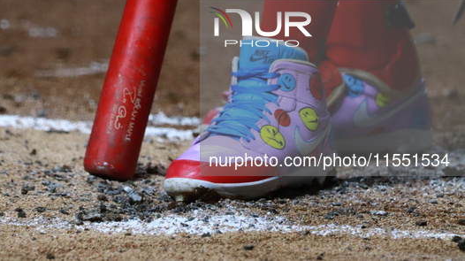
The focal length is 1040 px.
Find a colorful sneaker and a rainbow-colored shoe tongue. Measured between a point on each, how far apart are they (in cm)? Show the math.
Colorful sneaker: at (258, 129), depth ≈ 142.3 cm
Rainbow-colored shoe tongue: at (267, 52), depth ≈ 145.0 cm
Offset in the image plane ≈ 10.7 cm
Depth offset = 145.0 − 142.3 = 2.7 cm
Distance = √(offset in the image plane² + depth offset²) = √(10.7² + 2.7²) = 11.0 cm
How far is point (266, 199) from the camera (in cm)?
139.6
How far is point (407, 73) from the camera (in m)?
1.698
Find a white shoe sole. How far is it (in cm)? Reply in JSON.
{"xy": [241, 188], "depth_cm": 137.3}
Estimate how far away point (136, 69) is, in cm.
146.5
